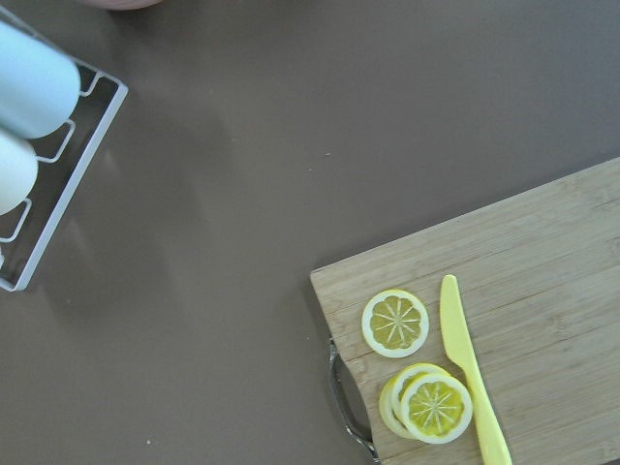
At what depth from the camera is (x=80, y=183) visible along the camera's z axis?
440 millimetres

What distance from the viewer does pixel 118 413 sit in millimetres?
423

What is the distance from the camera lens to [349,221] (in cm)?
42.1

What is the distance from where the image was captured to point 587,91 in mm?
414

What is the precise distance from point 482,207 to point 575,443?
0.706 ft

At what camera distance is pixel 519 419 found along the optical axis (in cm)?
38.5

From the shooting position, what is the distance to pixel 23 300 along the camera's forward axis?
436 millimetres

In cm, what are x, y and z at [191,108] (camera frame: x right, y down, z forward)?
(-11.6, -12.4, 43.8)

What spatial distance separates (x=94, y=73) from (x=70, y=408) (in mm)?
324

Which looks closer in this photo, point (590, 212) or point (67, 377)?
point (590, 212)

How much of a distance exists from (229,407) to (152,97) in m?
0.306

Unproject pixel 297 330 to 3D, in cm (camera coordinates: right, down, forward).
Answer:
(-1.2, 8.9, 41.7)

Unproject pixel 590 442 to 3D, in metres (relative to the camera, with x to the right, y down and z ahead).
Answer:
(0.238, 0.176, 0.381)

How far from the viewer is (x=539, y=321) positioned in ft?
1.278

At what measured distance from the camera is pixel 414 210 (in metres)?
0.418

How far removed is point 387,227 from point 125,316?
261 mm

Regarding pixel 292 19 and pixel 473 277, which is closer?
pixel 473 277

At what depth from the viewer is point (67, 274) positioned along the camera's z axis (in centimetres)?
43.5

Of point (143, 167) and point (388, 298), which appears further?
point (143, 167)

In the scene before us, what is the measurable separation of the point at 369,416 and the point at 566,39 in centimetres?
39.0

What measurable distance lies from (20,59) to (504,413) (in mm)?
467
